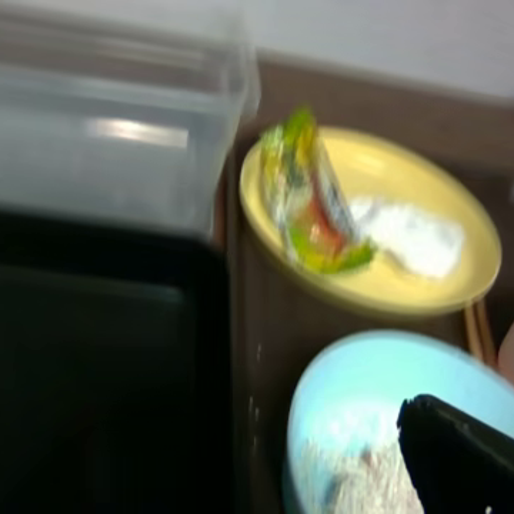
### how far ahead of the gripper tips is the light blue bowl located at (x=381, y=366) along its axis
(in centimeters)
10.7

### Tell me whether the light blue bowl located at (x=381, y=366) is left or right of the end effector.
right

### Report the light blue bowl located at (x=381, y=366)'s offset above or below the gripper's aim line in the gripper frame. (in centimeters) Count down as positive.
7.3

